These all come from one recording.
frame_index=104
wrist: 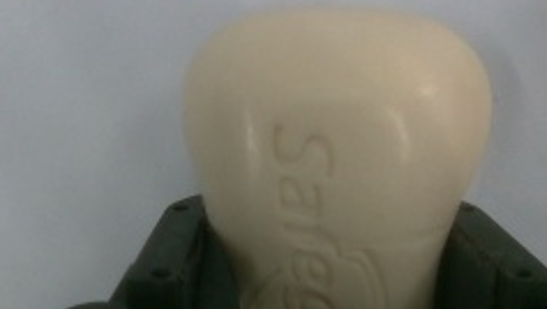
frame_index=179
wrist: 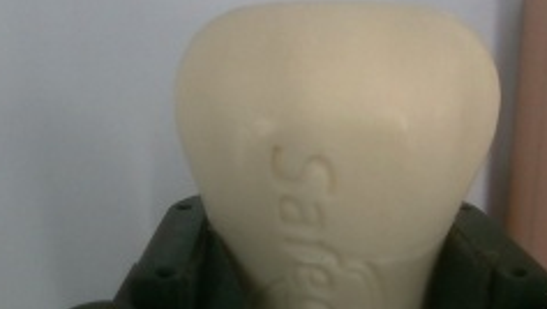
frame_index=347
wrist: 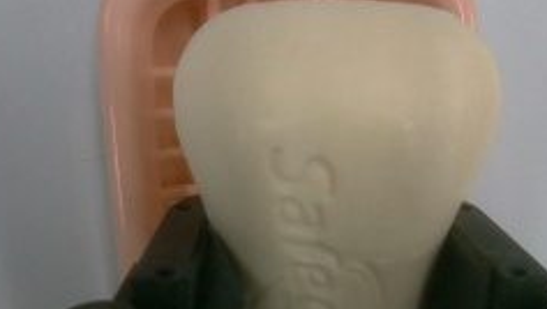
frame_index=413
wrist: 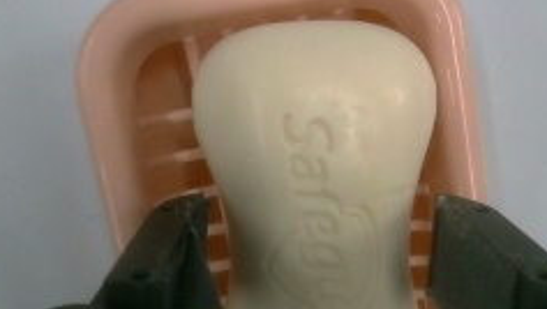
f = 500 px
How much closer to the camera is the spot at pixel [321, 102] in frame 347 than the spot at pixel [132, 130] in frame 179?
72 millimeters
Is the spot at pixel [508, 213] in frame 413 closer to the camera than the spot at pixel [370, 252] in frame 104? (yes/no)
No
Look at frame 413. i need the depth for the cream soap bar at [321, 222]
83 millimeters
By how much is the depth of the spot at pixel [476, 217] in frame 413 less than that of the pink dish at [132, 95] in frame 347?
24 millimeters
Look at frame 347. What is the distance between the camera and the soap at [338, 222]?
78 millimeters
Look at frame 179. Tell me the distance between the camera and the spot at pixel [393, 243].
79 millimeters
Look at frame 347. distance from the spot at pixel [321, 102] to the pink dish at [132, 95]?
53 millimeters
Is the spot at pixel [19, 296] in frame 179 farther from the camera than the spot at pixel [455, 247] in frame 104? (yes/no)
Yes
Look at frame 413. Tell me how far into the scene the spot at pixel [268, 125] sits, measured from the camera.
81 millimeters
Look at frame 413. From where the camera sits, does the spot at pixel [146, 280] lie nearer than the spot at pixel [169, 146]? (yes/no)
Yes
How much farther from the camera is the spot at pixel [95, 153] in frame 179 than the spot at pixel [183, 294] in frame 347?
77 millimeters
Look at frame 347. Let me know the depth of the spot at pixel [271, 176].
77 millimeters
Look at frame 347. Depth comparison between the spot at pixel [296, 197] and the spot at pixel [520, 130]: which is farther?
The spot at pixel [520, 130]
